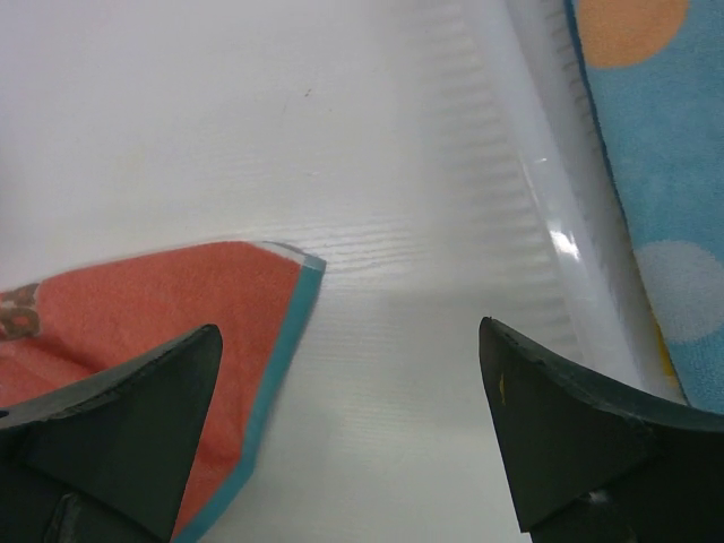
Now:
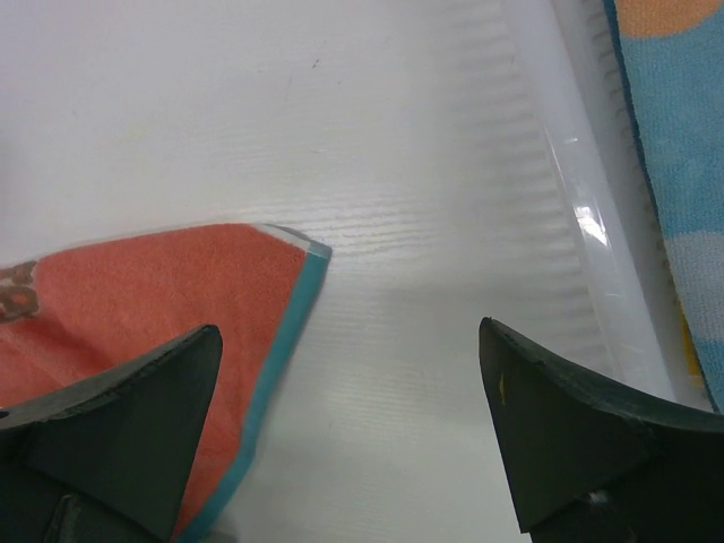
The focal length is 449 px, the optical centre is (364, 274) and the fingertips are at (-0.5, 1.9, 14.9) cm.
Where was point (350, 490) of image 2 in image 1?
[349, 499]
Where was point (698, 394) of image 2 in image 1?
[674, 393]
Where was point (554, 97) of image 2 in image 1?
[525, 122]
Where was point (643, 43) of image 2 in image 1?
[606, 72]
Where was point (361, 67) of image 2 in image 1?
[351, 95]
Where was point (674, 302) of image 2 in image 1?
[647, 308]
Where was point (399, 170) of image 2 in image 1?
[389, 190]
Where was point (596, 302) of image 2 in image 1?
[571, 310]
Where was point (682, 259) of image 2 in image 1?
[651, 267]
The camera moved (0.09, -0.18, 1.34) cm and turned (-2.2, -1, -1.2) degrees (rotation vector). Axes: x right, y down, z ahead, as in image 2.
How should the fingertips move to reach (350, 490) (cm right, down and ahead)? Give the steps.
In image 1: (349, 499)
Lens distortion: small, but there's too little parallax to triangulate reliably
Estimated depth ≈ 27.3 cm
Right of the camera = (x - centre x) * depth / focal length = (350 - 364) * 27.3 / 449 = -0.9 cm
Down from the camera = (y - centre y) * depth / focal length = (490 - 274) * 27.3 / 449 = 13.1 cm
Offset = (right, down, depth) - fingertips = (-0.9, 13.1, 27.3) - (-0.5, 1.9, 14.9) = (-0.4, 11.2, 12.4) cm
If I closed now, would that point be between the fingertips? no
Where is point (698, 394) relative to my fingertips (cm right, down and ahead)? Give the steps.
In image 1: (674, 393)
Lens distortion: small
Corrected for the turn = (674, 393) rotated by (2.2, 1, 1.2) degrees = (680, 383)
Parallax in x = 680 - 698 = -18 px
Pixels from centre = 680 - 364 = 316 px
Depth = (focal length * move right - pixels from centre * move ahead) / parallax = (449 * 0.09 - 316 * 1.34) / (-18) = (40.41 - 423.44) / (-18) = -383.03 / (-18) = 21.3 cm
Right of the camera ≈ 16.1 cm
Down from the camera ≈ 5.8 cm
Offset = (right, down, depth) - fingertips = (16.1, 5.8, 21.3) - (-0.5, 1.9, 14.9) = (16.6, 3.9, 6.4) cm
If I closed now, would that point be between the fingertips? no
